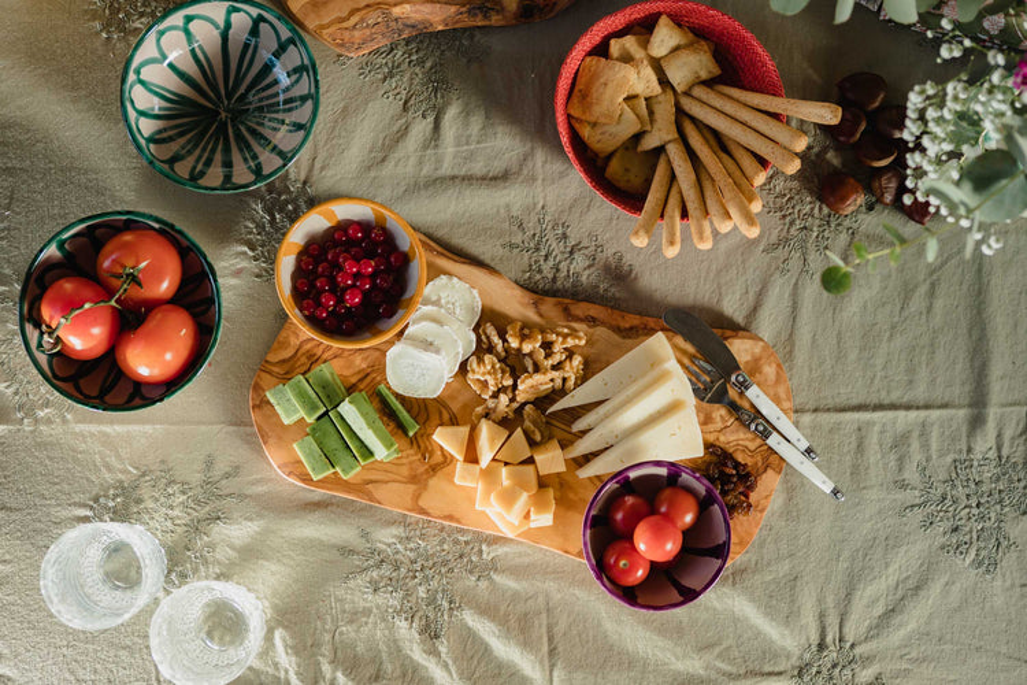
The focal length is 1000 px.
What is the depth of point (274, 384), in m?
0.751
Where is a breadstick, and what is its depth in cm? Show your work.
Location: (785, 106)
Endpoints: (714, 89), (841, 117)
Size in pixels = sqrt((841 - 714)^2 + (117 - 89)^2) = 130 px
Real size: about 9.1 cm
Depth = focal length * real size / size in pixels = 1000 * 9.1 / 130 = 70.0 cm
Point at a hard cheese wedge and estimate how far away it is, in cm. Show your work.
Location: (636, 414)
Endpoints: (566, 458), (688, 380)
Size in pixels = sqrt((688 - 566)^2 + (458 - 380)^2) = 145 px
Real size: about 10.6 cm
Depth = focal length * real size / size in pixels = 1000 * 10.6 / 145 = 73.1 cm
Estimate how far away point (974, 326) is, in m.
0.801
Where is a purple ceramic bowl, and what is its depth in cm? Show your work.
Location: (693, 545)
Endpoints: (612, 476), (705, 591)
Size in pixels = sqrt((705 - 612)^2 + (591 - 476)^2) = 148 px
Real size: about 10.6 cm
Depth = focal length * real size / size in pixels = 1000 * 10.6 / 148 = 71.6 cm
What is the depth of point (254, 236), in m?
0.771
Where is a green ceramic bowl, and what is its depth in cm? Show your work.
Location: (104, 367)
Endpoints: (58, 391), (175, 226)
Size in pixels = sqrt((175 - 58)^2 + (391 - 226)^2) = 202 px
Real size: about 14.2 cm
Depth = focal length * real size / size in pixels = 1000 * 14.2 / 202 = 70.3 cm
